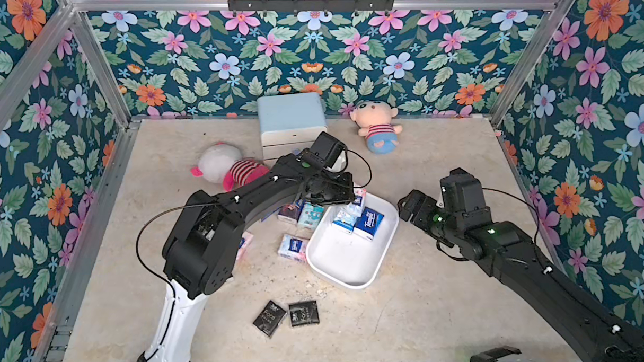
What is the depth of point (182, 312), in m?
0.582
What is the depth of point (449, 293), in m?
0.883
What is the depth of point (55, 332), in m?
0.856
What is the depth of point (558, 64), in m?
0.991
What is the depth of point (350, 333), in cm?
82.7
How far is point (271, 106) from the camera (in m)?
1.038
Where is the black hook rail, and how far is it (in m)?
(263, 5), 0.939 m
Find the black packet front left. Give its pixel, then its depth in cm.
(271, 314), 83.0 cm
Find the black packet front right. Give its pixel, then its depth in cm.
(301, 313), 83.3 cm
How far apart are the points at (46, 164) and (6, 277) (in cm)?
25.7
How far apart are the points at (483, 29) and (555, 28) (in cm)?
16.8
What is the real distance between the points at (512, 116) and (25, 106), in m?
1.301
